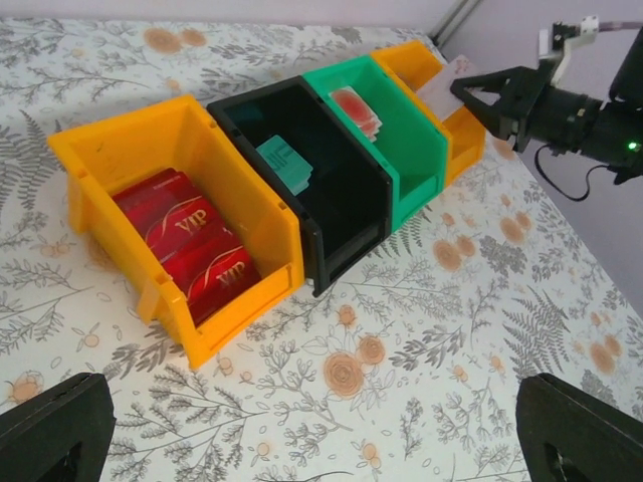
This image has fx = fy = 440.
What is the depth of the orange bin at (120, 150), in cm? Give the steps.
Actual span ~ 18.4 cm
Opposite edges: (101, 120), (258, 317)
Span in the image = sqrt((258 - 101)**2 + (317 - 120)**2) = 252 px
Distance = focal length * actual span / span in the image = 440 * 18.4 / 252 = 32.1 cm
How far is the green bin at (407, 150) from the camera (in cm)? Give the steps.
Actual span ~ 18.1 cm
Opposite edges: (348, 62), (428, 201)
Span in the image = sqrt((428 - 348)**2 + (201 - 62)**2) = 160 px
Distance = focal length * actual span / span in the image = 440 * 18.1 / 160 = 49.8 cm
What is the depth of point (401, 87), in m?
0.502
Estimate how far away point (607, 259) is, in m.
0.719
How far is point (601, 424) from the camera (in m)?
0.068
